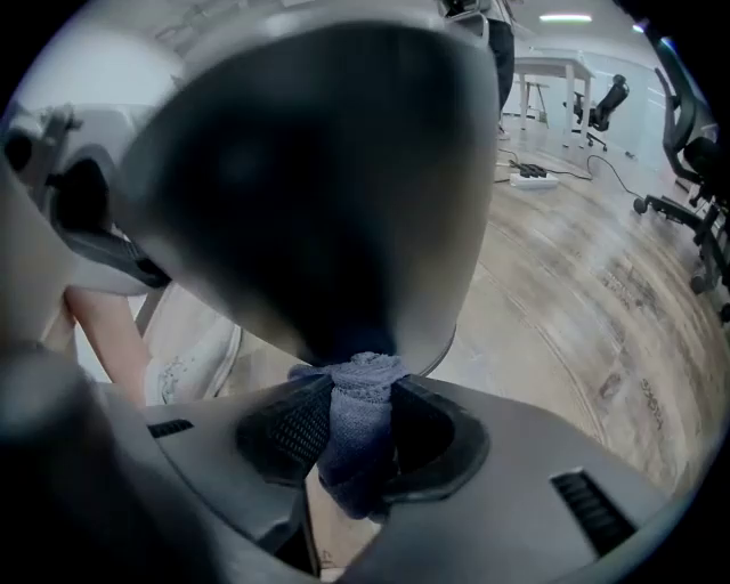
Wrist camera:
please estimate depth for pixel (337, 403)
Measure in centimeters. No need to be exact.
9
What's the distance to pixel (462, 322) from the camera position in centimeters? No need to be exact.
22
What's the additional depth of pixel (467, 339) compared with pixel (384, 396) in centimeters? No need to be exact.
12
Is pixel (243, 354) more remote from the camera than pixel (497, 280)? Write 1 for yes and 0 for no.
1
Where along the depth axis is pixel (335, 436), counting from the camera in centimeters? No need to be exact.
8
